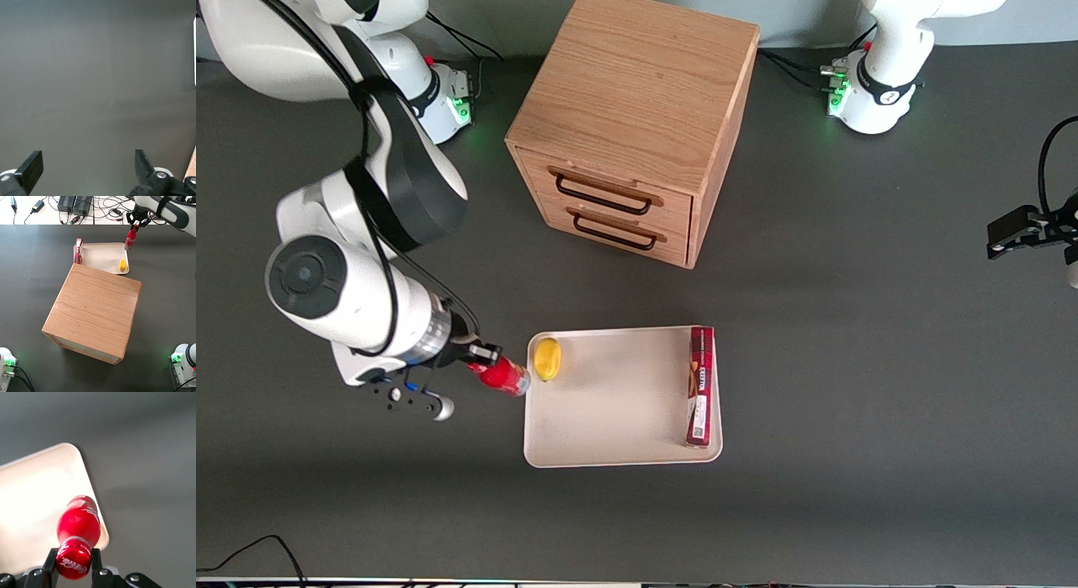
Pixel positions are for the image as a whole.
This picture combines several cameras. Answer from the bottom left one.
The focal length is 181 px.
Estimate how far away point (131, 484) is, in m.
0.41
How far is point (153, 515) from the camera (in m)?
0.42
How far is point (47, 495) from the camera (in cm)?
42.6
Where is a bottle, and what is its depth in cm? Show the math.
Position in the image: (78, 524)
Endpoints: (57, 536), (99, 538)
Size in the image = √((99 - 57)² + (538 - 536)²) = 42 px
Actual size ≈ 4.2 cm
Distance from the camera = focal length · actual size / size in the image = 181 · 4.2 / 42 = 18.1 cm
